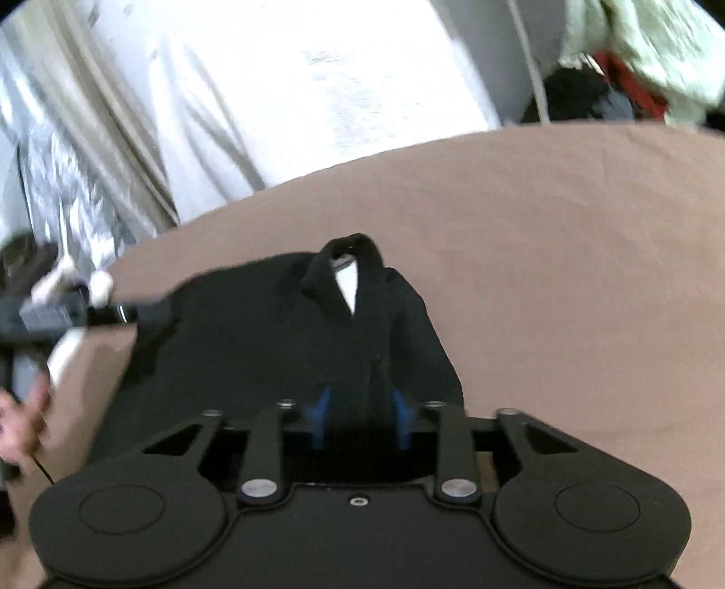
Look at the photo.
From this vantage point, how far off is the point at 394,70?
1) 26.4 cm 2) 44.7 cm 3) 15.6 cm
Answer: 2) 44.7 cm
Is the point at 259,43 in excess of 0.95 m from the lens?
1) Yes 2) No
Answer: 2) No
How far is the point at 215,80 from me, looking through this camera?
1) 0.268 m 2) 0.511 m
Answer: 2) 0.511 m
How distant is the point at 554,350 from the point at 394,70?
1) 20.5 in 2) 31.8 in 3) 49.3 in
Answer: 1) 20.5 in
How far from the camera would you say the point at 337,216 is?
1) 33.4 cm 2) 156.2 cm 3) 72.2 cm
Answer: 1) 33.4 cm
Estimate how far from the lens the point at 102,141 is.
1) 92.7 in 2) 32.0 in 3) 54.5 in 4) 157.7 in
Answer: 2) 32.0 in
